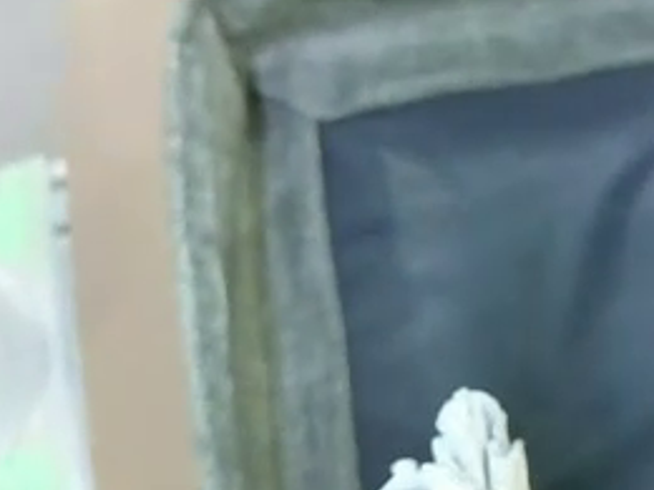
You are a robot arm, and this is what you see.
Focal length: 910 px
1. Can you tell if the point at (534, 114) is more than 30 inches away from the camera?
No.
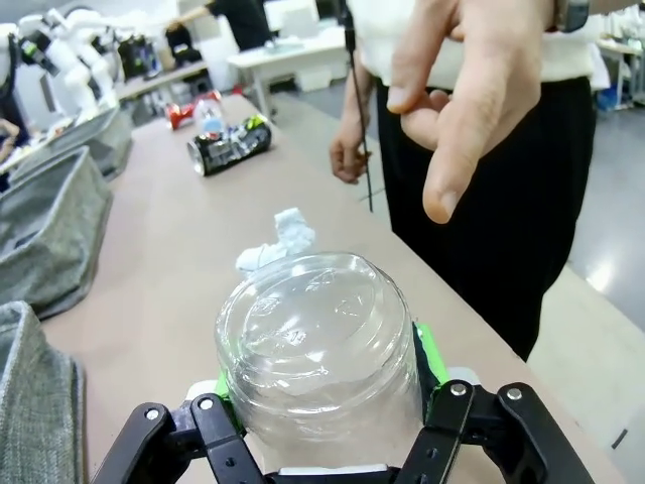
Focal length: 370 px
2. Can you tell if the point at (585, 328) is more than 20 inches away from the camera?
Yes.
